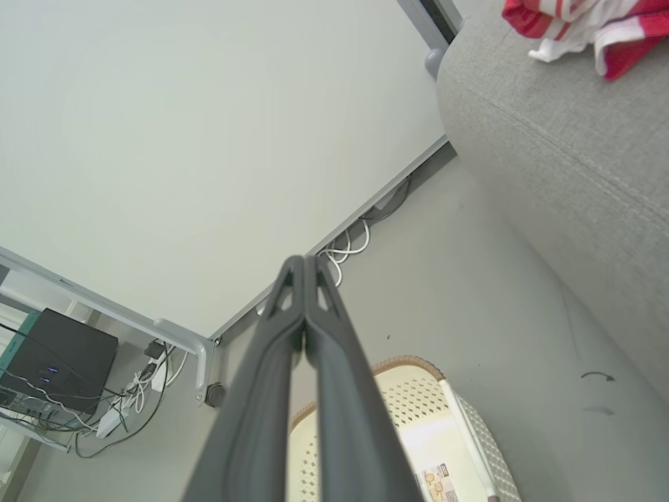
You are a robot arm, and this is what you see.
Can you estimate how far the surface at [430, 219] is from the surface at [65, 65], in centimeters? Reply in plain English.
Measured point to point, the surface at [65, 65] and the surface at [430, 219] are 75.7 cm apart.
How far off is the seat seen at [617, 175] from whoever took this picture, in centimeters? Reply in plain English.
Along the camera's viewing axis, the seat seen at [617, 175] is 19.4 cm out.
Are the camera and the surface at [152, 208] less than 44 cm apart?
no
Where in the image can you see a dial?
This image doesn't seem to have a dial in it.
